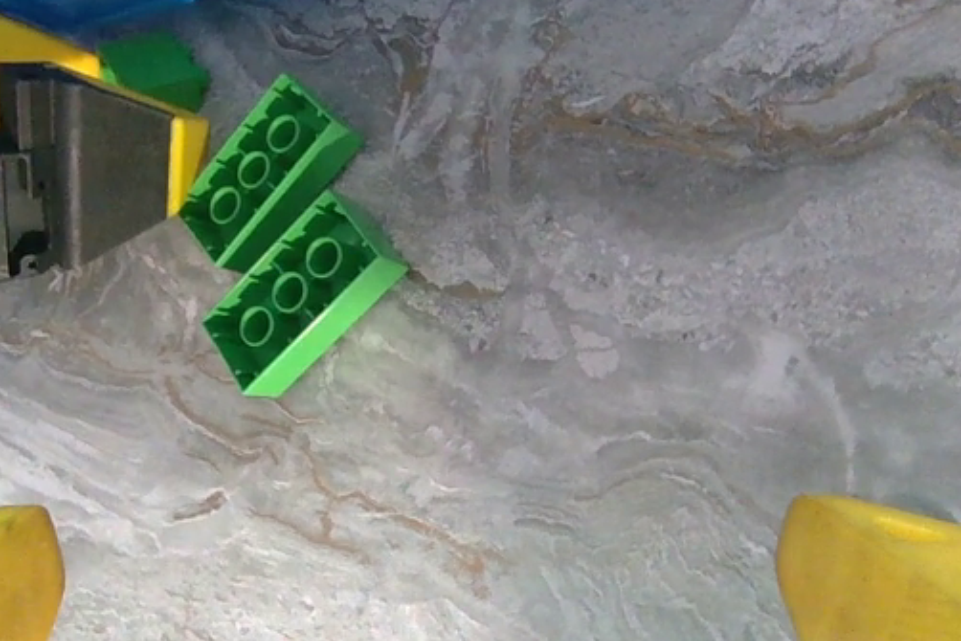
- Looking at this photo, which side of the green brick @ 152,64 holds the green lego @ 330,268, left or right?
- Right.
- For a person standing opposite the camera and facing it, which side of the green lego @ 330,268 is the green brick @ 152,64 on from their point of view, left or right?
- Right.
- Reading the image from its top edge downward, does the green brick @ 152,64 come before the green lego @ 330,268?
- Yes.
